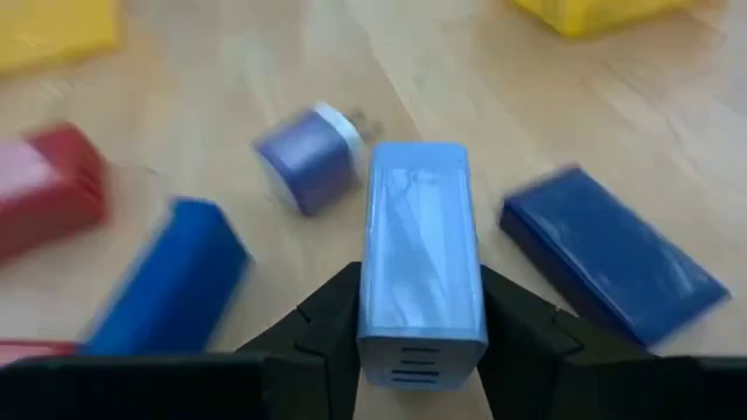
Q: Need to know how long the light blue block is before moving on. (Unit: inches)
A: 2.5
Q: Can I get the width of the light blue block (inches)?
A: 1.0
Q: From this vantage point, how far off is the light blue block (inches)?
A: 3.2
